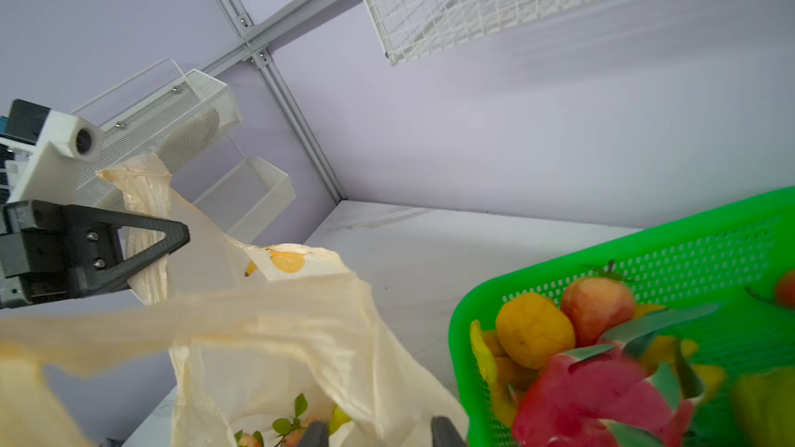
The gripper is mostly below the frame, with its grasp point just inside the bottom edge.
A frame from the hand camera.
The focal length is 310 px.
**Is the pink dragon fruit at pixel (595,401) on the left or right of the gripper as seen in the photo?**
right

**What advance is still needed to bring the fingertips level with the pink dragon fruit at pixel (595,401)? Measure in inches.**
3.1 inches

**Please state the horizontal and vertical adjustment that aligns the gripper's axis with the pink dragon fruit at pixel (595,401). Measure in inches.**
right 5.9 inches / down 3.3 inches

